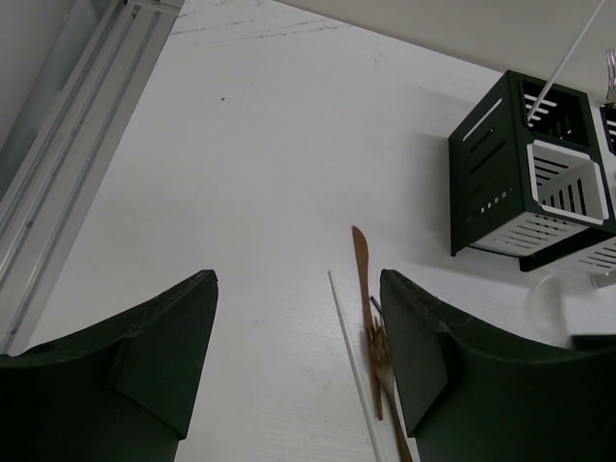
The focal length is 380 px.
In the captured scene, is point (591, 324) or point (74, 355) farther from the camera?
point (591, 324)

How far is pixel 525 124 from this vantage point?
39.8 centimetres

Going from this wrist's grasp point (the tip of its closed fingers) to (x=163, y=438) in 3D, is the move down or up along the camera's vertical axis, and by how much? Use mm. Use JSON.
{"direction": "down", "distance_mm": 35}

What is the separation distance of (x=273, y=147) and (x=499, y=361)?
17.51 inches

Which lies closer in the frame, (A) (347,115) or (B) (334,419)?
(B) (334,419)

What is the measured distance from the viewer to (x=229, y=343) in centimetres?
37.4

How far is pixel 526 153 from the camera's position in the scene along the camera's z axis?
382 millimetres

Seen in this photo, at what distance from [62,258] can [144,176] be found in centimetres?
12.0

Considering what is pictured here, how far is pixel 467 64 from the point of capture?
0.62 metres

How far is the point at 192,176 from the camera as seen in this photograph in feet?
1.43

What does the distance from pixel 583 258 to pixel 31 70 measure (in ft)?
2.40

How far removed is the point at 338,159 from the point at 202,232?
0.20 m

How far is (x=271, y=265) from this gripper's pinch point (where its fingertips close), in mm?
268

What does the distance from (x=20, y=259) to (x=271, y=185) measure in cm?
27.3

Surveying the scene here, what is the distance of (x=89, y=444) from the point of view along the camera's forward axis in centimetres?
6.8

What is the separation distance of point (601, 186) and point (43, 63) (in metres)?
0.70

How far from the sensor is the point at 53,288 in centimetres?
37.1

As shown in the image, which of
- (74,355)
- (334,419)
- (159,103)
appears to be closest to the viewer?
(74,355)

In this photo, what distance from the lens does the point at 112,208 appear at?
40.0 cm

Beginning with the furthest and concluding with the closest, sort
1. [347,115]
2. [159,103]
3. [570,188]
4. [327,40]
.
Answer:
1. [327,40]
2. [347,115]
3. [159,103]
4. [570,188]

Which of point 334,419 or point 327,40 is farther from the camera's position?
point 327,40

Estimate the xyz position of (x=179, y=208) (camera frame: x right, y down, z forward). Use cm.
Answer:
(-14.5, -3.1, 41.6)

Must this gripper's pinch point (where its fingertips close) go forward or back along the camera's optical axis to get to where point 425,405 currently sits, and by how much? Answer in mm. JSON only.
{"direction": "back", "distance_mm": 61}

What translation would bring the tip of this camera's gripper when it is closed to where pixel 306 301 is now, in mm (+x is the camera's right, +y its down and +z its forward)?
(1, 54, 257)

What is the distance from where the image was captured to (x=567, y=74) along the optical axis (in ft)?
2.05

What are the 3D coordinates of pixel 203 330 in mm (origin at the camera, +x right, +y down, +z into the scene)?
(-37, 33, 131)

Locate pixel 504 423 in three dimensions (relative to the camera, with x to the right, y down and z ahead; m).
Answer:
(0.030, 0.029, 0.058)
